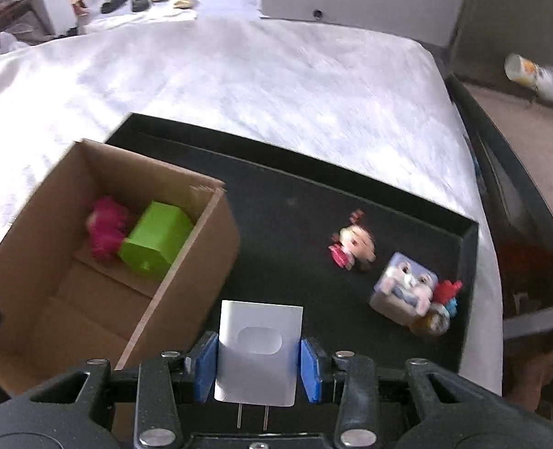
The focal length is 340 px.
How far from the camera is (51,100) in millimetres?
460

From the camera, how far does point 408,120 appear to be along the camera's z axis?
42.3 centimetres

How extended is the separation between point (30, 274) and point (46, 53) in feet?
1.868

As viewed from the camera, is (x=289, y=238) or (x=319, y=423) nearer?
(x=319, y=423)

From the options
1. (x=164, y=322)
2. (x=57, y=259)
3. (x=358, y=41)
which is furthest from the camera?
(x=358, y=41)

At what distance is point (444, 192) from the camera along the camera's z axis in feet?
1.146

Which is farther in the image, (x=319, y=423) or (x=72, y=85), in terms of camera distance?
(x=72, y=85)

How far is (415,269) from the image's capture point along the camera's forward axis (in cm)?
25.8

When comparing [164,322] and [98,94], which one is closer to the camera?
[164,322]

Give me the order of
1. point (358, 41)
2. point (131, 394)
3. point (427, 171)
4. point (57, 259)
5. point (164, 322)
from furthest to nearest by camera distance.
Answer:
point (358, 41) → point (427, 171) → point (57, 259) → point (164, 322) → point (131, 394)

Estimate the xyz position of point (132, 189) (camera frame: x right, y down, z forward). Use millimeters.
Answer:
(-119, -32, 264)

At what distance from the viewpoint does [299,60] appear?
1.694 ft

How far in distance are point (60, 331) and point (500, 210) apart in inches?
20.49

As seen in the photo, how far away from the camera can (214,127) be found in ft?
1.342

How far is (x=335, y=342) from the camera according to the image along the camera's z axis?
0.255 meters

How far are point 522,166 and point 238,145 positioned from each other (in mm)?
364

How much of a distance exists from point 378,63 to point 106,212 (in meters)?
0.484

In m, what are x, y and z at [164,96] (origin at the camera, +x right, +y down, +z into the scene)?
(-0.160, -0.193, 0.456)

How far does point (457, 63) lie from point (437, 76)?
0.153 meters

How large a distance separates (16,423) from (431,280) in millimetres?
274

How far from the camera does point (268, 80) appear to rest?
0.477 m

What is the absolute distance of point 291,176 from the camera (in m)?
0.347

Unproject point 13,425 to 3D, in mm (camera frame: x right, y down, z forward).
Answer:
(-55, 40, 45)
